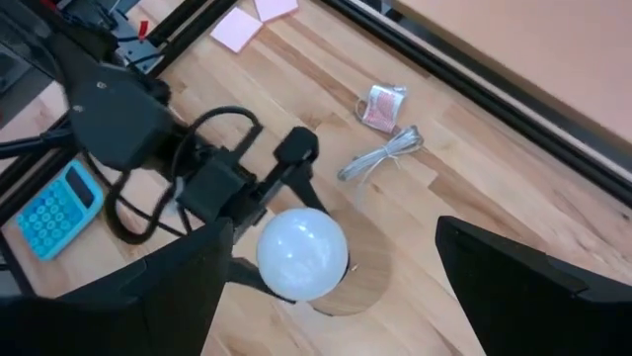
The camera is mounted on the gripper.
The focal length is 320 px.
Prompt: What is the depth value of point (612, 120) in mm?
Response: Approx. 447 millimeters.

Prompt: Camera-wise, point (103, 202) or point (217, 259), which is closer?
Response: Point (217, 259).

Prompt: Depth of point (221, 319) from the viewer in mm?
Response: Approx. 483 millimeters.

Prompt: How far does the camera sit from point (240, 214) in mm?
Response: Approx. 291 millimeters.

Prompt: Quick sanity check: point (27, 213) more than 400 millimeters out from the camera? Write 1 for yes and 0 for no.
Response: 1

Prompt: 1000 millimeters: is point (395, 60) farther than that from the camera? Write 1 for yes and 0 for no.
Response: 0

